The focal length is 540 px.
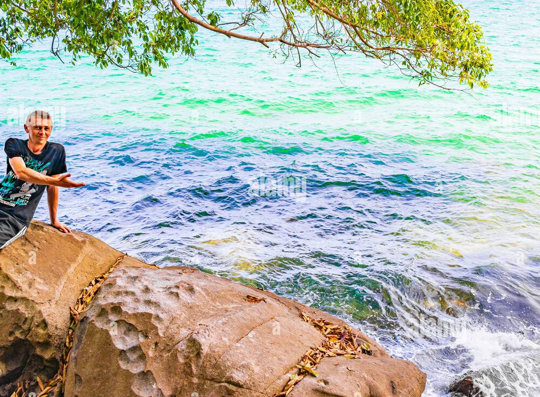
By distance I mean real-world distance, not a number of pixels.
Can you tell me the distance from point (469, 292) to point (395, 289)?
1.49m

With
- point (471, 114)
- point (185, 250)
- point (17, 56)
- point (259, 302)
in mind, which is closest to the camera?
point (259, 302)

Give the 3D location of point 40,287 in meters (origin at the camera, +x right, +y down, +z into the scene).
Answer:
(-2.82, 1.09, 6.64)

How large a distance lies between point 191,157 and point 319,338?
44.4ft

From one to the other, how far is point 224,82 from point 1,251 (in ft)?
89.6

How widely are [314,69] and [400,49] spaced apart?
29.9 m

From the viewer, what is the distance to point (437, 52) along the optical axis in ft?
30.6

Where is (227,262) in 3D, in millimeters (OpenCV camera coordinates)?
(-933, 1412, 11823)

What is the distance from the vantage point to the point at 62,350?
21.0ft

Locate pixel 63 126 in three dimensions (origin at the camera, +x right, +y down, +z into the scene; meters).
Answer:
(-8.81, -3.08, 23.26)

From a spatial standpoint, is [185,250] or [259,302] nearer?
[259,302]

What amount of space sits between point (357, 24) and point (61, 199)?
10592mm

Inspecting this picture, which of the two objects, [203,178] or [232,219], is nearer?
[232,219]

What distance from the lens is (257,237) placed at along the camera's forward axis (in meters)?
13.1

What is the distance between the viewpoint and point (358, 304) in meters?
10.4

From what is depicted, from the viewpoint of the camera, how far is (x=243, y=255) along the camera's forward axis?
39.9ft

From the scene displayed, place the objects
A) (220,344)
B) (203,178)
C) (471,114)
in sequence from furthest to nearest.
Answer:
(471,114) > (203,178) > (220,344)

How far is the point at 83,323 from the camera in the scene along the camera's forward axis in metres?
6.10

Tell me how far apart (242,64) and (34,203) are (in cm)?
3413

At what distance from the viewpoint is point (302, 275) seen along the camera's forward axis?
11.4 m

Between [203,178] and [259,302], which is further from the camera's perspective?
[203,178]

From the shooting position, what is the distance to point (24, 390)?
6.30 metres

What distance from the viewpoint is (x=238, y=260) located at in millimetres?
11915
